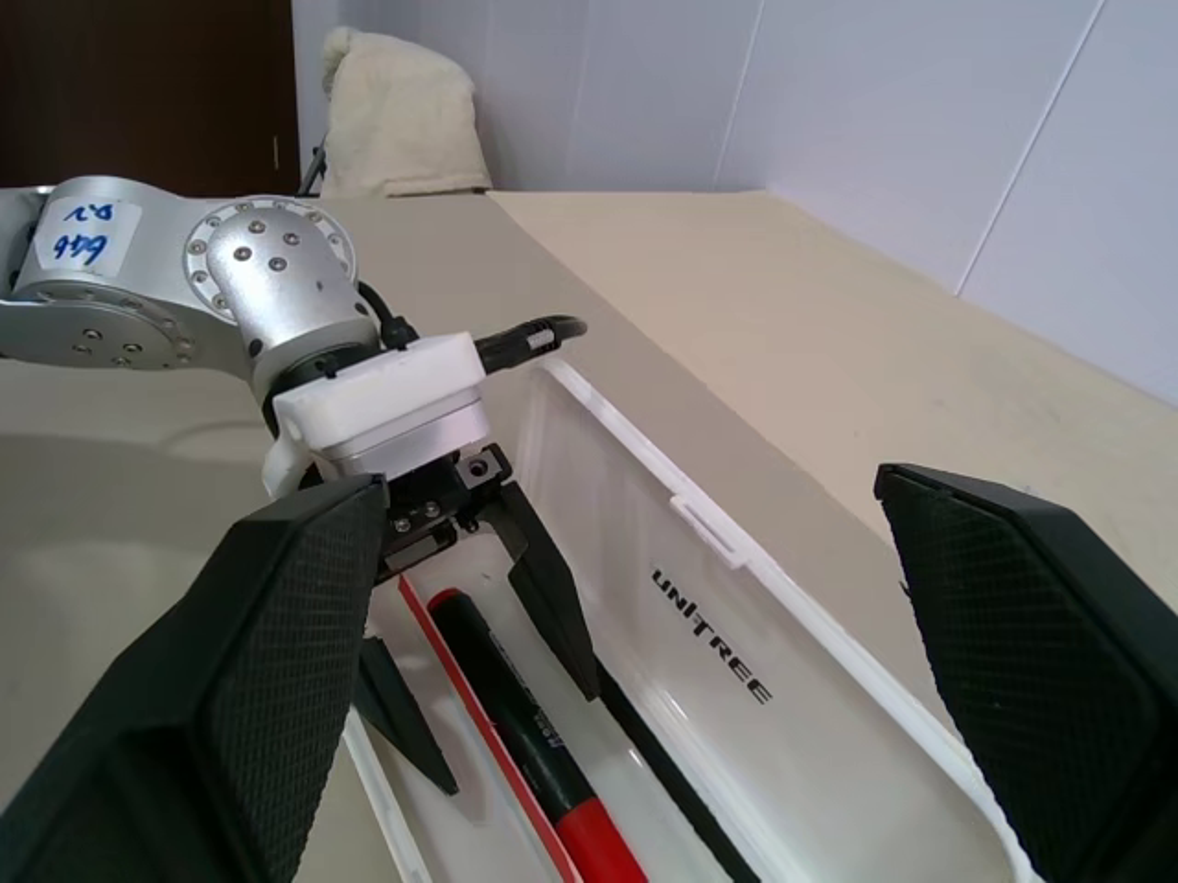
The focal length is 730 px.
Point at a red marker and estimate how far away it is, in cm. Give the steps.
Position in the image: (558, 782)
Endpoints: (511, 755), (555, 729)
Span in the image = sqrt((555 - 511)**2 + (755 - 729)**2) = 51 px
Physical span ~ 1.7 cm
Depth = focal length * physical span / span in the image = 730 * 1.7 / 51 = 24.3 cm
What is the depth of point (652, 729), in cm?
25.7
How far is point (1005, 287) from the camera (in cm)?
67.0
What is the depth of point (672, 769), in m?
0.245
